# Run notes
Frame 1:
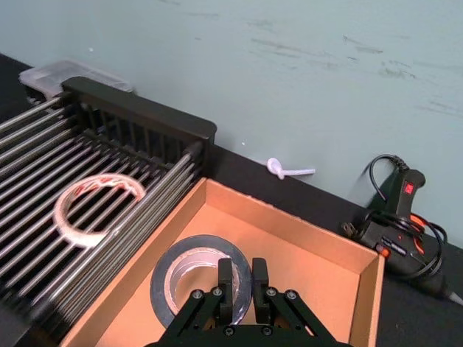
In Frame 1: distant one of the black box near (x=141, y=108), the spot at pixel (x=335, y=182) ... The spot at pixel (x=335, y=182)
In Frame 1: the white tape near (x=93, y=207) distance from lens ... 313 mm
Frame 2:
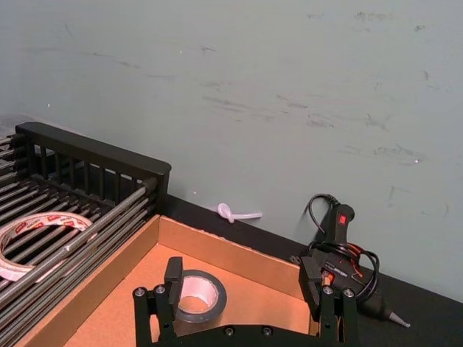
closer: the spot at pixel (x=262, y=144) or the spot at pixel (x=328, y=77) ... The spot at pixel (x=328, y=77)
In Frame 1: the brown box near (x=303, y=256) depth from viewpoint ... 310 mm
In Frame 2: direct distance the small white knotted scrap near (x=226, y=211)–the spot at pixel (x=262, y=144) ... 109 mm
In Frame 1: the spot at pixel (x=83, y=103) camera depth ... 386 mm
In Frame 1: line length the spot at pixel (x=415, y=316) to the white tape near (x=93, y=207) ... 343 mm
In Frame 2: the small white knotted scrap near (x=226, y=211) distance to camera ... 414 mm
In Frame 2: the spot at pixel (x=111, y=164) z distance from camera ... 341 mm
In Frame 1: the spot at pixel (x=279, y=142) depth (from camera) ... 394 mm
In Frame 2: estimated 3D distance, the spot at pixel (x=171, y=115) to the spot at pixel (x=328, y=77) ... 215 mm
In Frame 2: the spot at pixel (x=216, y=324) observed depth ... 256 mm
